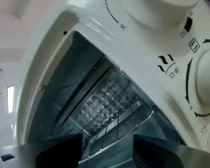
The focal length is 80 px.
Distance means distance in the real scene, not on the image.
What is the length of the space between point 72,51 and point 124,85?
0.814 feet

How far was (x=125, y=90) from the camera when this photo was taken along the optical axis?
0.29 metres

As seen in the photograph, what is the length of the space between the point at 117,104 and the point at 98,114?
3.55 inches

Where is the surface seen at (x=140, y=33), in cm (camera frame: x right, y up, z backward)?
(1.7, 2.6, -3.7)

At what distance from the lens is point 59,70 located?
7.0 centimetres

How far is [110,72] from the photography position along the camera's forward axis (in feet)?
0.96

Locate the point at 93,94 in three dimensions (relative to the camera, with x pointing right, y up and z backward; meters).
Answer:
(-0.045, -0.040, -0.318)

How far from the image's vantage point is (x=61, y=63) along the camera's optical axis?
6.5 centimetres

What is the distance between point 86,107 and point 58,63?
295 millimetres

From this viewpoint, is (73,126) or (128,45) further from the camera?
(73,126)

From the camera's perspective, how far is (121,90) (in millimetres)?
297

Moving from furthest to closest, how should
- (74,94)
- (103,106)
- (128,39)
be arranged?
(103,106), (74,94), (128,39)

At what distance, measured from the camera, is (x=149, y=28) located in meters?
0.04

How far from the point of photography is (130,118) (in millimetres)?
244

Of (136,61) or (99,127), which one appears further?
(99,127)

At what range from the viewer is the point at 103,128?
1.062 feet

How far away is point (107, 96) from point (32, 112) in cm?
25.4
